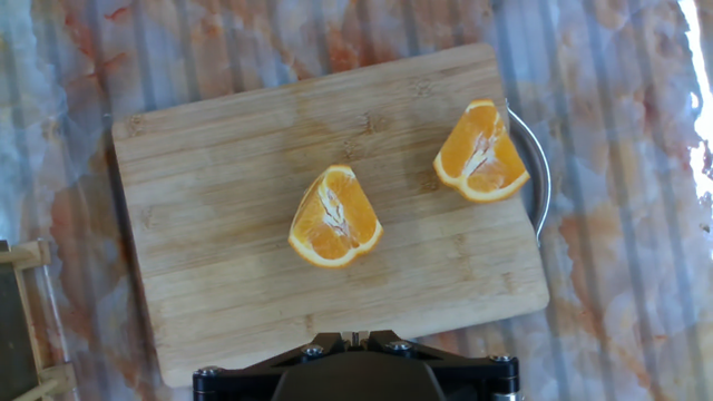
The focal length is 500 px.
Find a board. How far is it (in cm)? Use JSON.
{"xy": [224, 156], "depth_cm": 43.5}
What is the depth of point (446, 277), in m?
0.43
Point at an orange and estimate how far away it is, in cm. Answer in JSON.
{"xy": [335, 230], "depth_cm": 39.4}
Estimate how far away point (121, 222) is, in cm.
45.2
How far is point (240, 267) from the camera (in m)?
0.43
